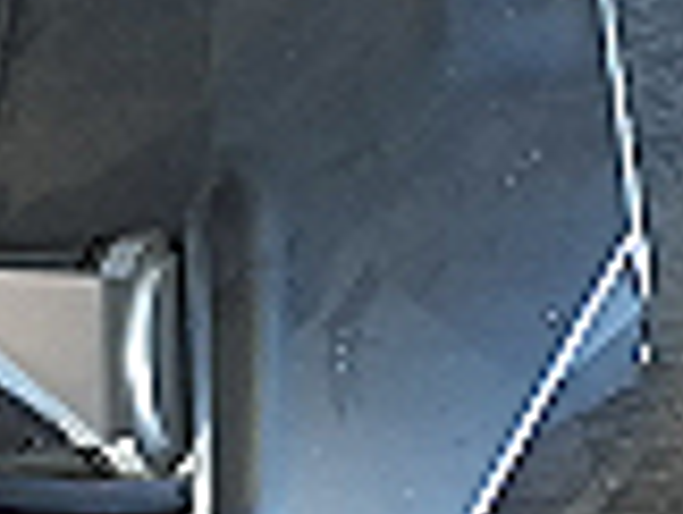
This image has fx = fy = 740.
Tell me if the spot at (282, 29) is beyond 40 inches from the camera. Yes or no? no
Is the spot at (316, 273) less than 9 inches from the camera? Yes or no? no
Let me know the depth of the spot at (257, 88). 17.2 inches
Quick one: depth of the spot at (602, 96)? 15.8 inches
How far off is the spot at (257, 88) from the spot at (510, 257)? 7.0 inches
What is the distance between the camera and the spot at (282, 96)? 17.0 inches
What is the distance between the camera and the spot at (611, 257)? 15.2 inches
